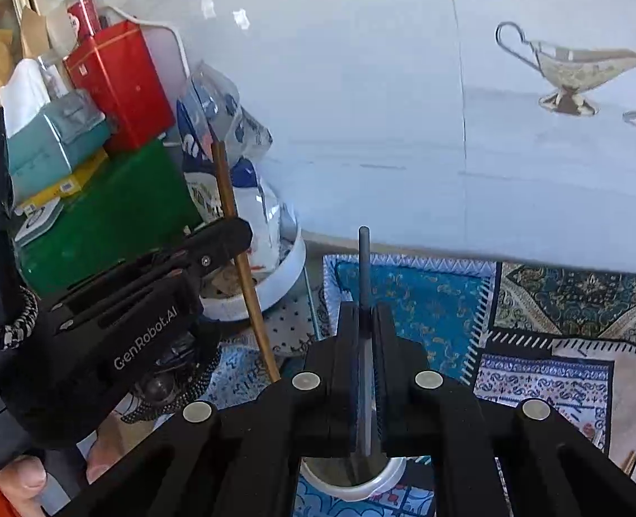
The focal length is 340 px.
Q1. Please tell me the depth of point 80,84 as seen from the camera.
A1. About 386 mm.

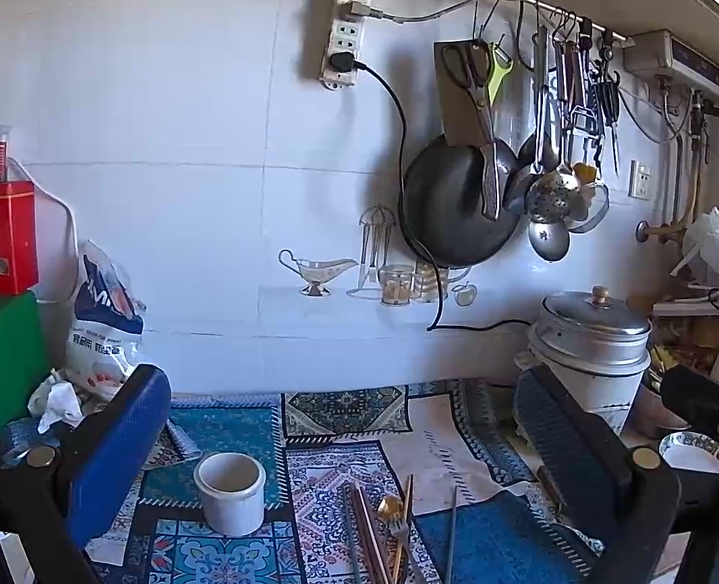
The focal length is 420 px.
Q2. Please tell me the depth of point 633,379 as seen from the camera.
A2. About 609 mm.

